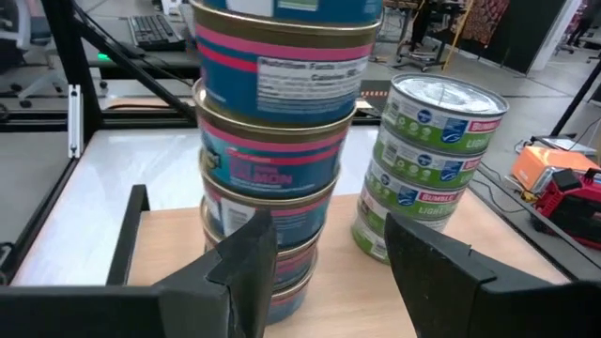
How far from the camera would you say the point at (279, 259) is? 17.9 cm
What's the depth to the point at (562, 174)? 184.6 cm
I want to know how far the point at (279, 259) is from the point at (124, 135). 66.1 cm
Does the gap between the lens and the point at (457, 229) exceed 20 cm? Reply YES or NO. YES
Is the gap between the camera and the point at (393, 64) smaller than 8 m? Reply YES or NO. YES
